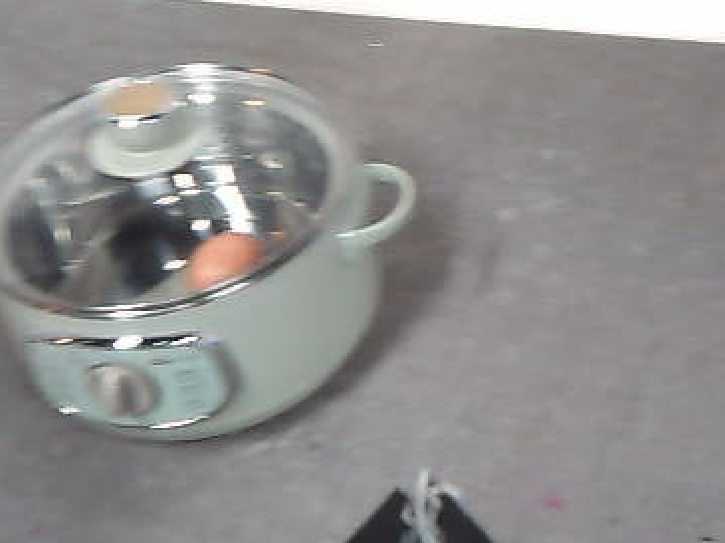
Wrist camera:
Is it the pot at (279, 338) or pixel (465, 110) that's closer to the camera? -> the pot at (279, 338)
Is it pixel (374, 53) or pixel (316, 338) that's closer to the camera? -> pixel (316, 338)
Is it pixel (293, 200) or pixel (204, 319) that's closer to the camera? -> pixel (204, 319)
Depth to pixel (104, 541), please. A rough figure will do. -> 551 millimeters
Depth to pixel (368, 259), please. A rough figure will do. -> 582 millimeters
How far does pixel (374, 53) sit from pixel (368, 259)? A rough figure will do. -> 374 millimeters
